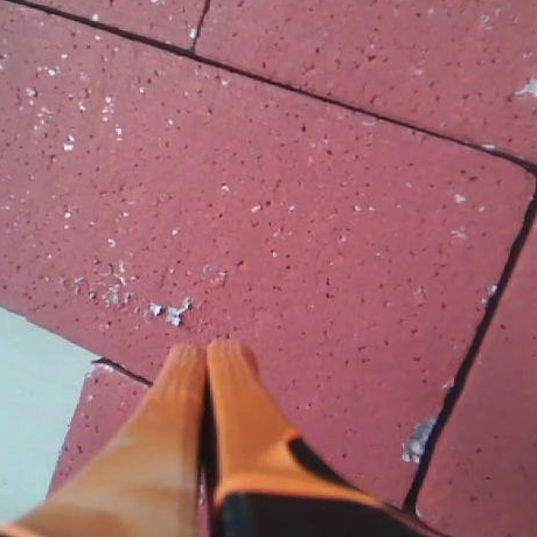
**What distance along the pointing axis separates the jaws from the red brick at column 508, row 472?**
1.6 inches

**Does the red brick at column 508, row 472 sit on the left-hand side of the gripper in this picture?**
Nope

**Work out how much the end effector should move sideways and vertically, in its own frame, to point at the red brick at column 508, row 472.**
Right 3.7 inches; down 2.4 inches

